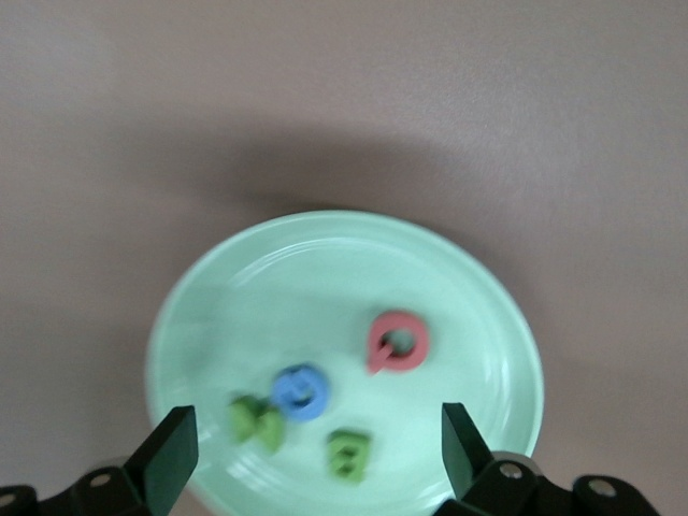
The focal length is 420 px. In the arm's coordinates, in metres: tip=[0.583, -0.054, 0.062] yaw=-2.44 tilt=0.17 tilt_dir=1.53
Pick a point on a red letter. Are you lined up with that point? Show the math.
Red letter: pixel (398, 342)
Spot straight below the gripper: (338, 342)
Error right in the picture: about 0.031 m
Error up in the picture: about 0.003 m
Picture right, in the arm's axes = (cos(yaw), sin(yaw)) = (cos(-2.44), sin(-2.44)) = (-0.764, -0.645)
Picture up, in the arm's axes = (-sin(yaw), cos(yaw)) = (0.645, -0.764)
Move = error right * picture right + error up * picture up = 0.031 * (-0.764, -0.645) + 0.003 * (0.645, -0.764) = (-0.022, -0.022) m
Target = tip + move = (0.583, -0.054) + (-0.022, -0.022) = (0.561, -0.076) m
Distance to move = sqrt((-0.022)^2 + (-0.022)^2) = 0.031 m
Lined up (within 0.02 m)? 0.031 >= 0.02, so no
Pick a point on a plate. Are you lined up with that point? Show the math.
Plate: pixel (301, 281)
Spot straight below the gripper: (338, 342)
Error right in the picture: about -0.019 m
Error up in the picture: about 0.035 m
Picture right, in the arm's axes = (cos(yaw), sin(yaw)) = (cos(-2.44), sin(-2.44)) = (-0.764, -0.645)
Picture up, in the arm's axes = (-sin(yaw), cos(yaw)) = (0.645, -0.764)
Move = error right * picture right + error up * picture up = -0.019 * (-0.764, -0.645) + 0.035 * (0.645, -0.764) = (0.037, -0.014) m
Target = tip + move = (0.583, -0.054) + (0.037, -0.014) = (0.620, -0.068) m
Distance to move = sqrt(0.037^2 + (-0.014)^2) = 0.040 m
Lined up (within 0.02 m)? 0.040 >= 0.02, so no
